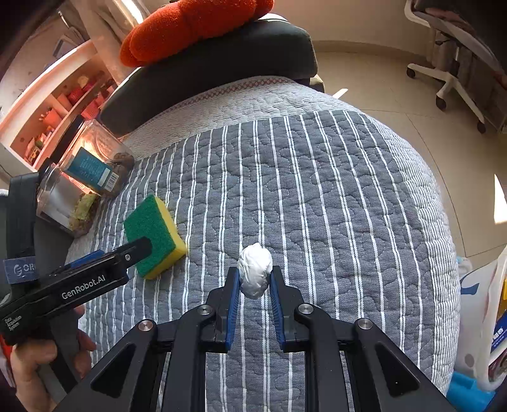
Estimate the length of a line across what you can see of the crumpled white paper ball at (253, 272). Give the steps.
Actual size: about 3.8 cm
Opposite edges: (247, 297), (260, 244)
Size in pixels = sqrt((260 - 247)^2 + (297 - 244)^2) = 55 px
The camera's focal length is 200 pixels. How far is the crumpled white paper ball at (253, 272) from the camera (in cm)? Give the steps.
Distance = focal length * actual size / size in pixels = 200 * 3.8 / 55 = 13.8 cm
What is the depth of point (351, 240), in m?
0.164
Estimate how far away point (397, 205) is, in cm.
16.0
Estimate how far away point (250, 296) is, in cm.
12.8
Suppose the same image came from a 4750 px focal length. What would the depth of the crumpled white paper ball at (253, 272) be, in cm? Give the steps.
Distance = focal length * actual size / size in pixels = 4750 * 3.8 / 55 = 328.2 cm
